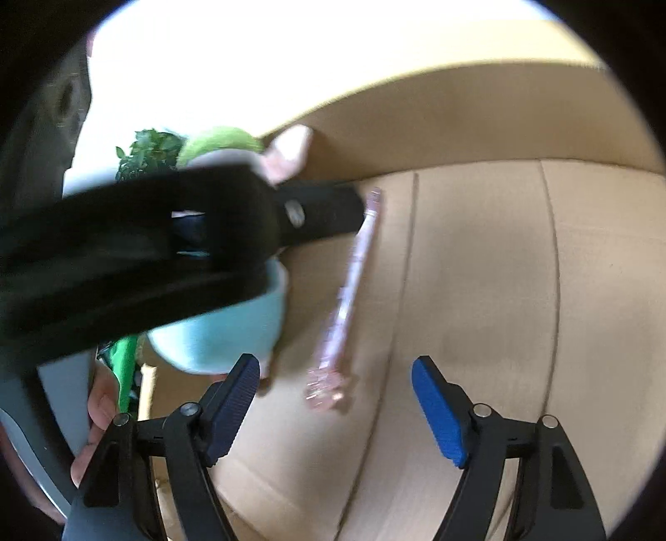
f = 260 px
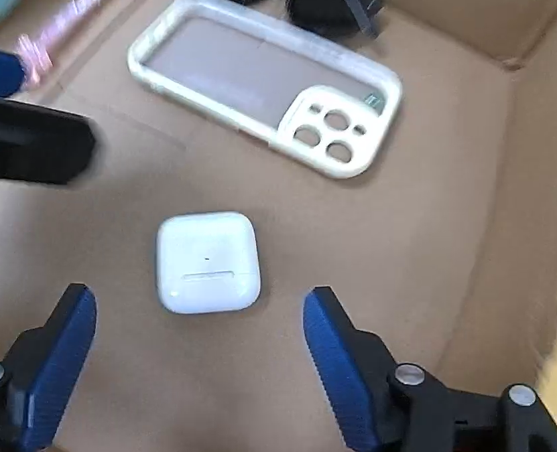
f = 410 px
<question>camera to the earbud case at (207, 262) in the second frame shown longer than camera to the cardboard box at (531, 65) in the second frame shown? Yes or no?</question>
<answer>no</answer>
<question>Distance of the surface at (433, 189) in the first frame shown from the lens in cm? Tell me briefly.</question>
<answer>About 15.3 cm.</answer>
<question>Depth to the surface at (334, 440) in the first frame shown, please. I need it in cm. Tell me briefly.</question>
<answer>Estimated at 13.8 cm.</answer>
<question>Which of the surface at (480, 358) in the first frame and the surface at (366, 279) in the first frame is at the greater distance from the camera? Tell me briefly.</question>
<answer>My answer is the surface at (366, 279) in the first frame.</answer>
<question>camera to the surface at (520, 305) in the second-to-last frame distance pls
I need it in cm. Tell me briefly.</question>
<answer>The depth is 10.3 cm.</answer>
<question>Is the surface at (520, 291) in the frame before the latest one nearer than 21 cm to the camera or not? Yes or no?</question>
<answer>yes</answer>
